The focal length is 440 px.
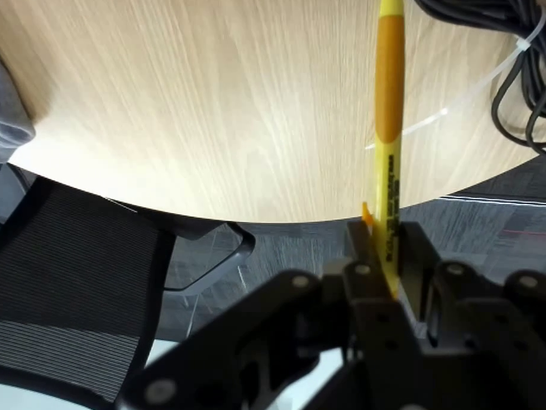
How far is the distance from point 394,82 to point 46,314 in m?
1.110

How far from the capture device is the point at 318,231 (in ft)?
6.886

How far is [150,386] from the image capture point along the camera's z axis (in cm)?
8.6

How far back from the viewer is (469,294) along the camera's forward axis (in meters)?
0.112

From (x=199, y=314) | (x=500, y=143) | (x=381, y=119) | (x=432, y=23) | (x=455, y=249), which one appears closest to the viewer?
(x=381, y=119)

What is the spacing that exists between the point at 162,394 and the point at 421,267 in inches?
3.34

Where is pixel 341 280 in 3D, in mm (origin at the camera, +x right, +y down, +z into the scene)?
(20, 22, 127)

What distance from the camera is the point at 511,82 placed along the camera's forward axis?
0.367 meters

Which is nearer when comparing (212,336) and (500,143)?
(212,336)

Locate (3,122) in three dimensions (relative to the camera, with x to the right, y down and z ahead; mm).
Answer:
(-287, -88, 490)

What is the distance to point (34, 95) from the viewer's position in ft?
1.681

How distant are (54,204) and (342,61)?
101.7 cm

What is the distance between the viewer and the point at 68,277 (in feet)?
3.651

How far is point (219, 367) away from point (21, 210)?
120.3 cm

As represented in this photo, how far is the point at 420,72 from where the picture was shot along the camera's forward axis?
0.391 m

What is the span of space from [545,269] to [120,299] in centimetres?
189.5

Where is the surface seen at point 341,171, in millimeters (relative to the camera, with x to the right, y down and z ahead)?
(83, -41, 527)

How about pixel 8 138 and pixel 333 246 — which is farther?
pixel 333 246

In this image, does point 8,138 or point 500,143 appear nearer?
point 500,143

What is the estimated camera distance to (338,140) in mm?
483

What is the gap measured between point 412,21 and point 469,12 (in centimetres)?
6.3

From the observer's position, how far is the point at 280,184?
573 millimetres

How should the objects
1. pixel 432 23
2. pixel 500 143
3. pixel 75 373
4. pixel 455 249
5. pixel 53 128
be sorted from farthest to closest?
pixel 455 249 → pixel 75 373 → pixel 53 128 → pixel 500 143 → pixel 432 23
